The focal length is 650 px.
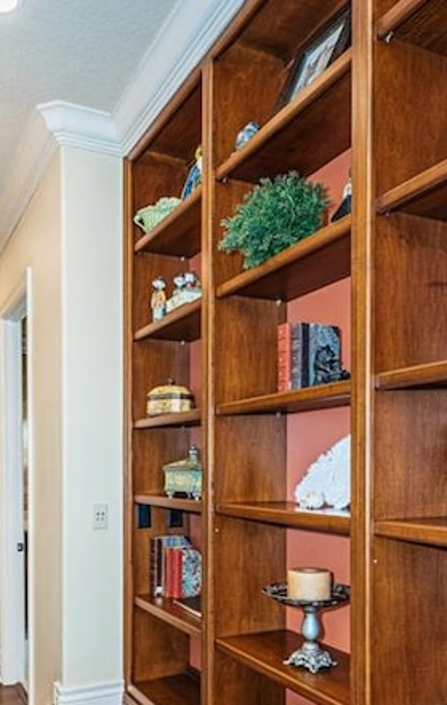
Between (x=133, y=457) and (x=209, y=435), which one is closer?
(x=209, y=435)

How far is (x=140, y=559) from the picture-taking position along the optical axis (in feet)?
9.07

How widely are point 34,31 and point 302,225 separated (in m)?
1.20

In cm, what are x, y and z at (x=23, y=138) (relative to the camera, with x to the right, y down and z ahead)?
(-92, -91, 316)

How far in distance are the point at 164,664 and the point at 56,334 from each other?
1.55m

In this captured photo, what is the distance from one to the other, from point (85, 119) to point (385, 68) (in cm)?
168

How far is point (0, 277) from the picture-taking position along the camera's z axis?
13.2ft

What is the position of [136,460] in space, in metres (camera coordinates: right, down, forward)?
(-0.39, 0.50, 2.83)

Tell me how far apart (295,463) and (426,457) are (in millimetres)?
729

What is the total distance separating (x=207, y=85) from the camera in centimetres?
240

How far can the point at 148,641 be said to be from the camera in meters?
2.66

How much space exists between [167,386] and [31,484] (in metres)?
0.90

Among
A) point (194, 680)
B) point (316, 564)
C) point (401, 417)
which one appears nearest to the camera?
point (401, 417)

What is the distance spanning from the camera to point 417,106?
5.52 feet

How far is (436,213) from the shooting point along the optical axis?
64.7 inches

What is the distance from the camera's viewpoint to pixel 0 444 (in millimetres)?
3772

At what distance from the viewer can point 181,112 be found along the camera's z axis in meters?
2.73

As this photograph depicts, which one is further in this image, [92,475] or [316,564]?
[92,475]

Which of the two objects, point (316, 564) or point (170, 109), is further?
point (170, 109)

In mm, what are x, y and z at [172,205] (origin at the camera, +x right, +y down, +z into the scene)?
(-219, -543, 2807)

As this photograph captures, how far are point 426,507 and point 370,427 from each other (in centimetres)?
24

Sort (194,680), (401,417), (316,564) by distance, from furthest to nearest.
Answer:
(194,680) → (316,564) → (401,417)

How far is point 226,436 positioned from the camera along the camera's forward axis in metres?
2.19
